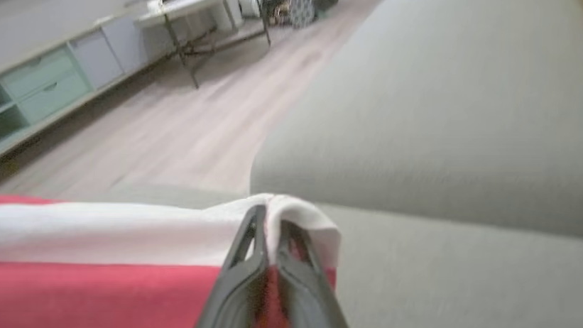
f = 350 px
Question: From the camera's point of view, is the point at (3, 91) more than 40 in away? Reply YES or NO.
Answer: YES

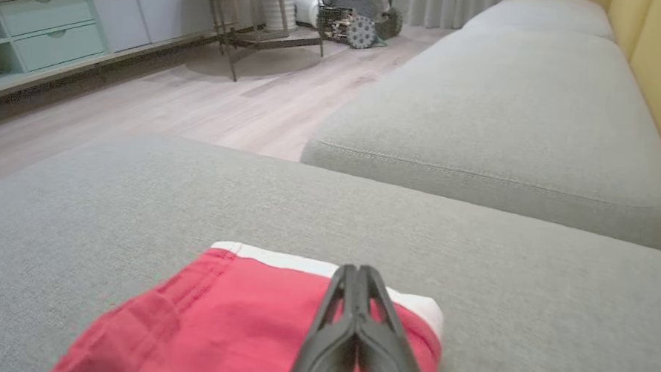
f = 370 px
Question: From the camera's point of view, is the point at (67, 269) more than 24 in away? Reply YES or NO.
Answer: NO

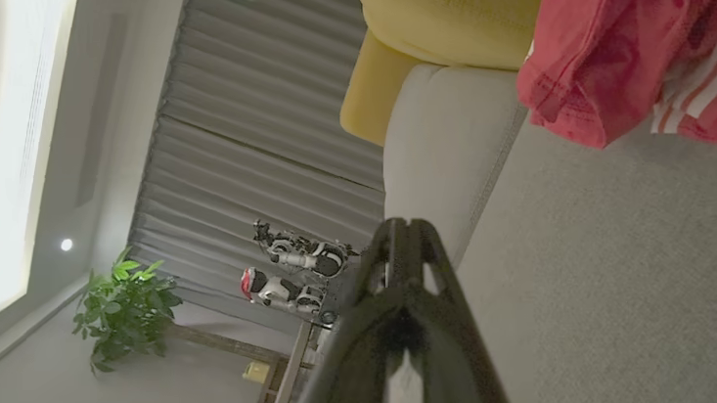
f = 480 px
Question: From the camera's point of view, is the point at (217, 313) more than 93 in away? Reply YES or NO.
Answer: YES

